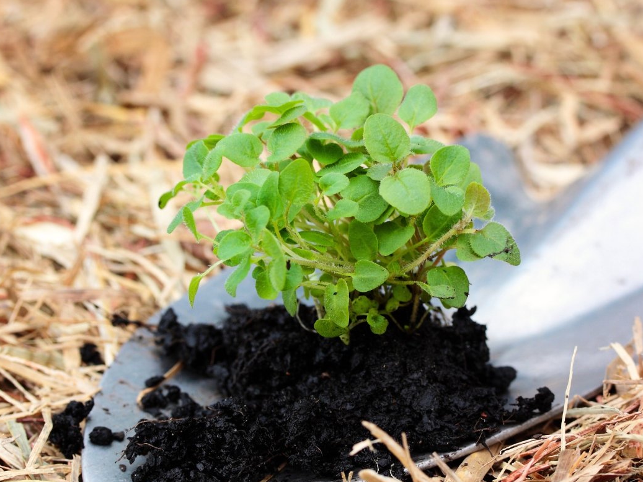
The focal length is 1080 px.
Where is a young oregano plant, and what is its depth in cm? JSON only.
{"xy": [344, 205], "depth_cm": 21.1}
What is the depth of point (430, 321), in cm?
25.0
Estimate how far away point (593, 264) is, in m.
0.29
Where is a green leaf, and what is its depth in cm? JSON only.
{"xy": [296, 186], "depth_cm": 21.1}
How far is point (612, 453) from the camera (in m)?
0.22
